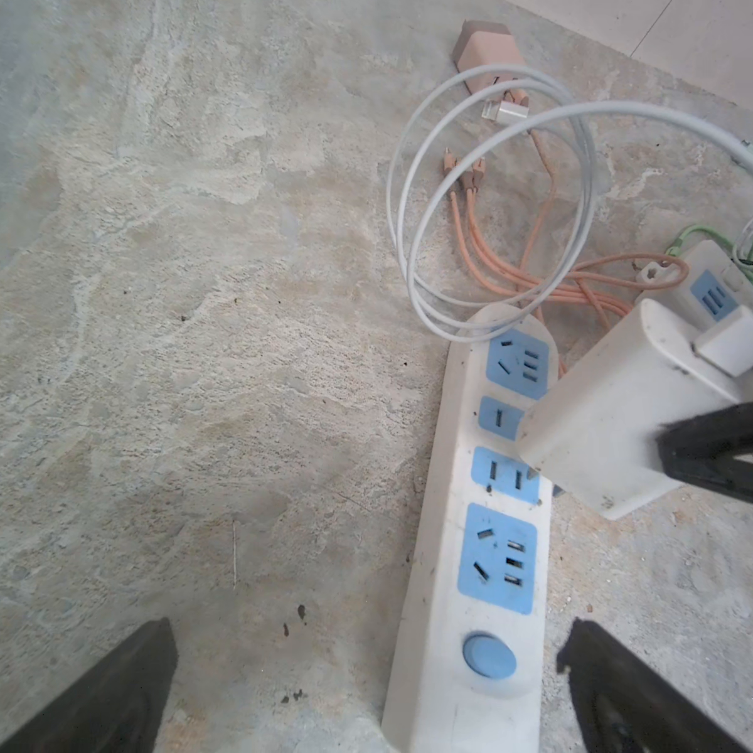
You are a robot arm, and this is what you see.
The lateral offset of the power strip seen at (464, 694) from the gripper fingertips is 3 cm to the right.
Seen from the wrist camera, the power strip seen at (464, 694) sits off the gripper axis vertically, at 7 cm down.
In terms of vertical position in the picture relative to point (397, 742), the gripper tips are further up.
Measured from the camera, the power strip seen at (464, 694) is 15 cm away.
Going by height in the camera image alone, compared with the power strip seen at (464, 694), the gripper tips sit higher.
